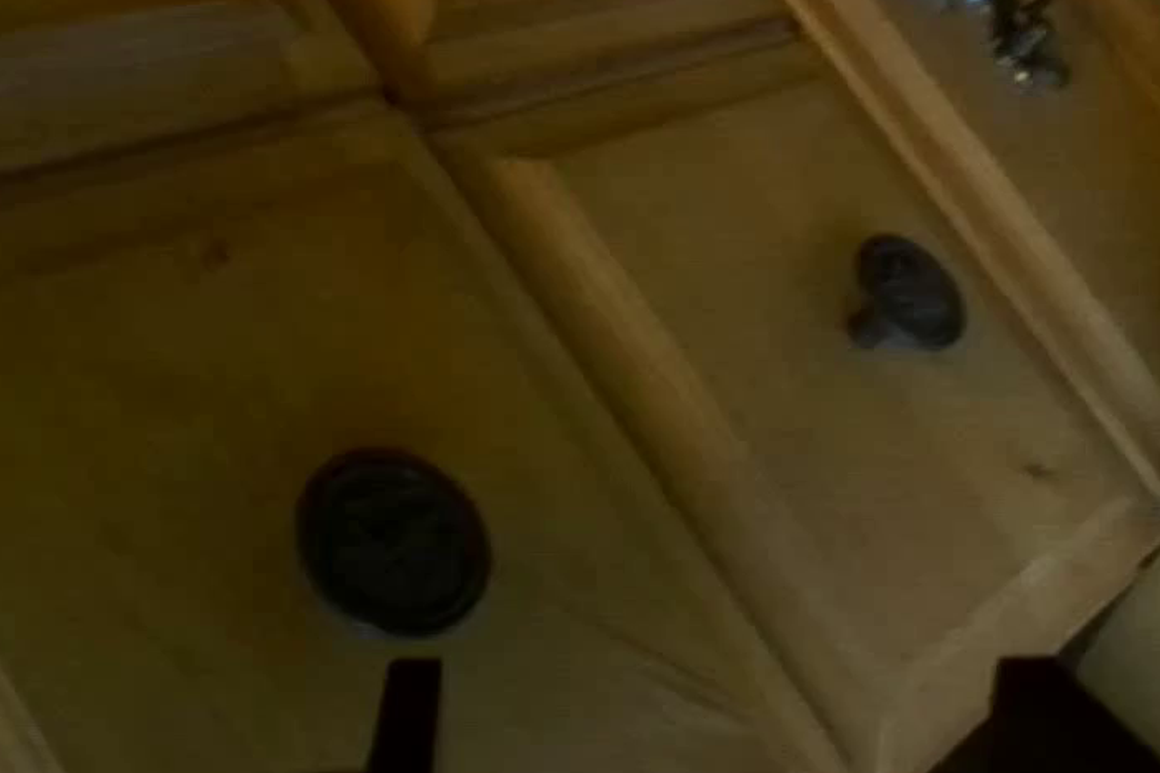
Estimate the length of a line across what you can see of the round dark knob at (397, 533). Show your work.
Real size ≈ 2.8 cm
Edges: (355, 619), (432, 464)
Size in the image = sqrt((432 - 355)^2 + (619 - 464)^2) = 173 px
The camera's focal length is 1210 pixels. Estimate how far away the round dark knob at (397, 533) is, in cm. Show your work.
Distance = focal length * real size / size in the image = 1210 * 2.8 / 173 = 19.6 cm
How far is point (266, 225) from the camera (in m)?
0.226
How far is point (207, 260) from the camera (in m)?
0.217
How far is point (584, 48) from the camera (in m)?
0.295
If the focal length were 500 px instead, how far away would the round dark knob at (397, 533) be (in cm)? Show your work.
Distance = focal length * real size / size in the image = 500 * 2.8 / 173 = 8.1 cm
